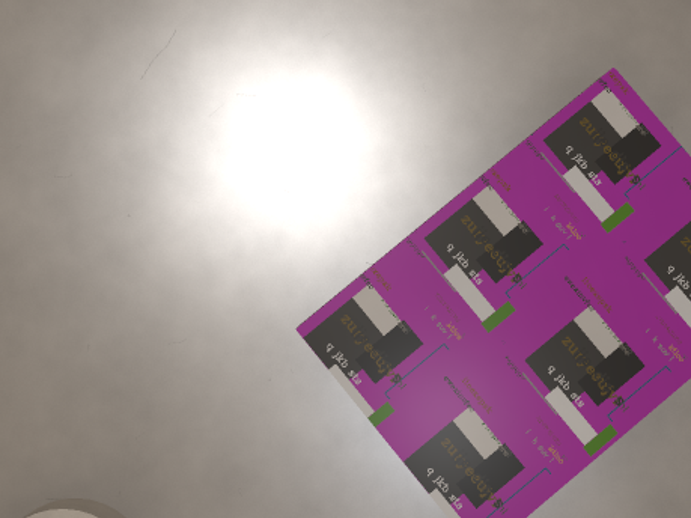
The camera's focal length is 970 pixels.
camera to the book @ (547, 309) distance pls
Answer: Approx. 22.7 inches
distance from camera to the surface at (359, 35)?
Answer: Approx. 24.1 inches
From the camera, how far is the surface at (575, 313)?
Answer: Approx. 22.7 inches
